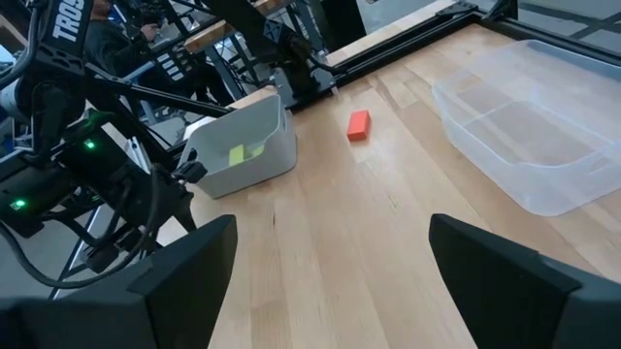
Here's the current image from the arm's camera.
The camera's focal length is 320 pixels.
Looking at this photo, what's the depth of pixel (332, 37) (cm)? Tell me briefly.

Maybe 238.1 cm.

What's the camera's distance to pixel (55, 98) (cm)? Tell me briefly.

The depth is 31.9 cm.

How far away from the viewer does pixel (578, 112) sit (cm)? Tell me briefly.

Estimated at 37.5 cm.

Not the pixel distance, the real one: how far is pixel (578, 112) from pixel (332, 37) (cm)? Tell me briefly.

That's roughly 222.4 cm.

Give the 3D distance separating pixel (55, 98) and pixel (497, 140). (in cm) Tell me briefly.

Just about 50.9 cm.

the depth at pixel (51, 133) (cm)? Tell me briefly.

It's 32.5 cm away.

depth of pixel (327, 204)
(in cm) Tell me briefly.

Roughly 44.4 cm.

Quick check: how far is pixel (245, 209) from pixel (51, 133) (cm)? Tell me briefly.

Roughly 26.9 cm in a straight line.

